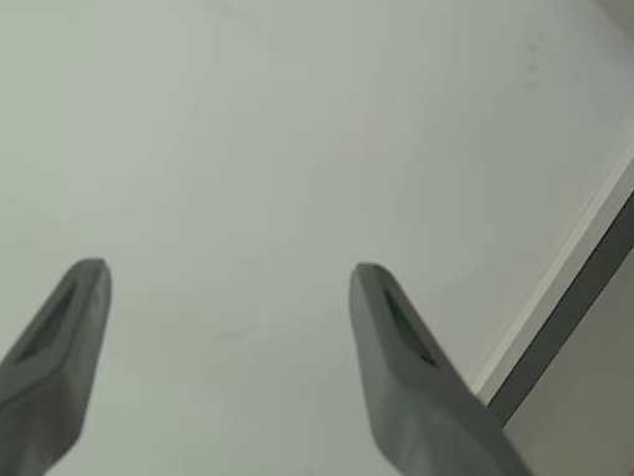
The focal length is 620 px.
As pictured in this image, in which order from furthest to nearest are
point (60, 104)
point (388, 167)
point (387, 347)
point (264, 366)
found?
point (264, 366)
point (388, 167)
point (60, 104)
point (387, 347)

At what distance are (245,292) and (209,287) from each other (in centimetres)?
4.0

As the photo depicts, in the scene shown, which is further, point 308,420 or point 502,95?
point 308,420

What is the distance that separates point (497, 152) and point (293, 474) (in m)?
0.487

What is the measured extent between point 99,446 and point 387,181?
48.4cm

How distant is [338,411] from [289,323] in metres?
0.153

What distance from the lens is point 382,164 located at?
1.995 ft

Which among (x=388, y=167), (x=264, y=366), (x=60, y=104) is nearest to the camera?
(x=60, y=104)

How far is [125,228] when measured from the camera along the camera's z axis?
59.6 centimetres

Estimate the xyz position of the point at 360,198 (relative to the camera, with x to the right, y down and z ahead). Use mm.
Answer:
(40, -40, 622)

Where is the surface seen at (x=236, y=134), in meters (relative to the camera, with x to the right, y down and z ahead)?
(-0.078, -0.098, 0.569)

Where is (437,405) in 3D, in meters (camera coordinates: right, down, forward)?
(0.015, 0.022, 0.081)

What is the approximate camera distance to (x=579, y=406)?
0.710m

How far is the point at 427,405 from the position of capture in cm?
8.1

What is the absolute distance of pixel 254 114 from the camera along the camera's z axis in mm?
562

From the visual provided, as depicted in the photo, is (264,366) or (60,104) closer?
(60,104)

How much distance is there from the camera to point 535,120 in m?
0.613

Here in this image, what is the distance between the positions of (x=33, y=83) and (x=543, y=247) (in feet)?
1.786

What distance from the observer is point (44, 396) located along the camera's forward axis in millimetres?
77

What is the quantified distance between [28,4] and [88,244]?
23.5cm

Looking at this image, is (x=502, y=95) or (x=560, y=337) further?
(x=560, y=337)

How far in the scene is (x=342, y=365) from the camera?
0.726 meters

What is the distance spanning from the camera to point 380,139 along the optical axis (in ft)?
1.955
